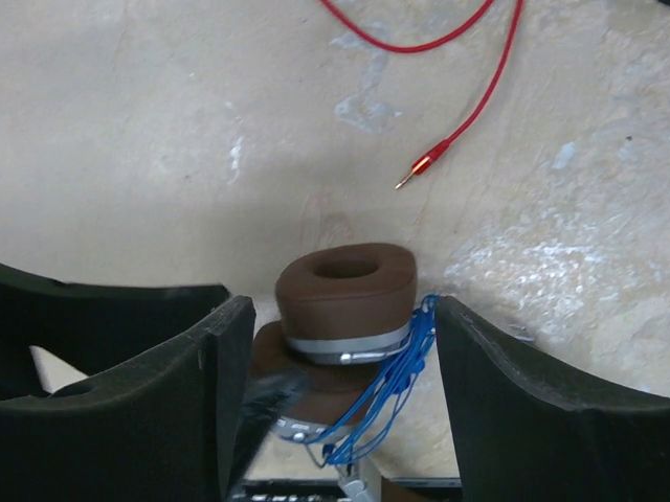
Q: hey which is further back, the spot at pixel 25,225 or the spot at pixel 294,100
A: The more distant is the spot at pixel 25,225.
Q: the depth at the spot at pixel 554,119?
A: It's about 24.0 cm away.
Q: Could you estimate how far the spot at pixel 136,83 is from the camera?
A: That's 28.1 cm.
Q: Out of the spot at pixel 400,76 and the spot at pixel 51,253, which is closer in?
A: That would be the spot at pixel 400,76.
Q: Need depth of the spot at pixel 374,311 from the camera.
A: Roughly 21.5 cm from the viewpoint.
